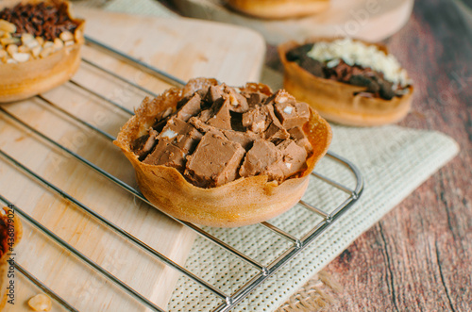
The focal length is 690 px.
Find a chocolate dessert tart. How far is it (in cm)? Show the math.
Pixel: (224, 152)
Opposite edges: (124, 152), (326, 150)
Apparent size = √((326 − 124)² + (152 − 150)²) = 202 px
Real size ≈ 8.6 cm
Distance from the camera = focal length × real size / apparent size = 690 × 8.6 / 202 = 29.4 cm
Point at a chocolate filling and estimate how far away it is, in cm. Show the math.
Pixel: (228, 137)
Opposite edges: (130, 144), (304, 133)
Apparent size = √((304 − 130)² + (144 − 133)²) = 174 px
Real size ≈ 7.4 cm
Distance from the camera = focal length × real size / apparent size = 690 × 7.4 / 174 = 29.3 cm
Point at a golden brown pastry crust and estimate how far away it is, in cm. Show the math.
Pixel: (226, 195)
Opposite edges: (114, 142), (305, 188)
Apparent size = √((305 − 114)² + (188 − 142)²) = 196 px
Real size ≈ 8.2 cm
Distance from the camera = focal length × real size / apparent size = 690 × 8.2 / 196 = 28.9 cm
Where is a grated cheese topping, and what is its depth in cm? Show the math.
Pixel: (361, 58)
Opposite edges: (314, 44), (411, 81)
Apparent size = √((411 − 314)² + (81 − 44)²) = 104 px
Real size ≈ 6.2 cm
Distance from the camera = focal length × real size / apparent size = 690 × 6.2 / 104 = 41.1 cm
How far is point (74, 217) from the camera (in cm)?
30.5
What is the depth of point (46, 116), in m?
0.354
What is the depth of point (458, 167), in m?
0.406
